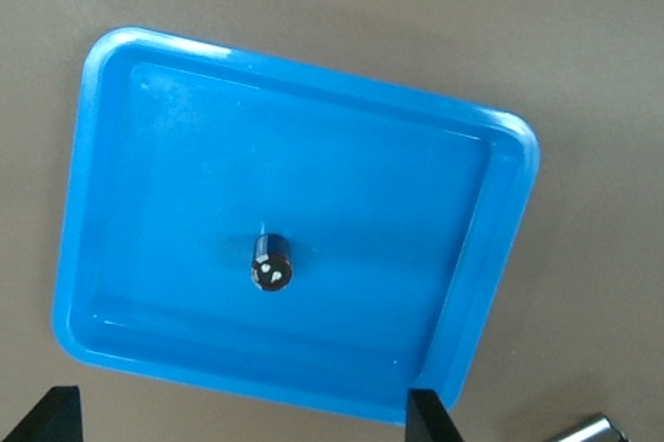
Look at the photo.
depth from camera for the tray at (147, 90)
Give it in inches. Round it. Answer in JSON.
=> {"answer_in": 16}
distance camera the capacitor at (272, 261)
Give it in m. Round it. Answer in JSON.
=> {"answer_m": 0.40}
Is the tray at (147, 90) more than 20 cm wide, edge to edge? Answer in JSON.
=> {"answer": true}
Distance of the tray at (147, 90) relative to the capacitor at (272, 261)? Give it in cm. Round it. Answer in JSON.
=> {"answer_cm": 16}
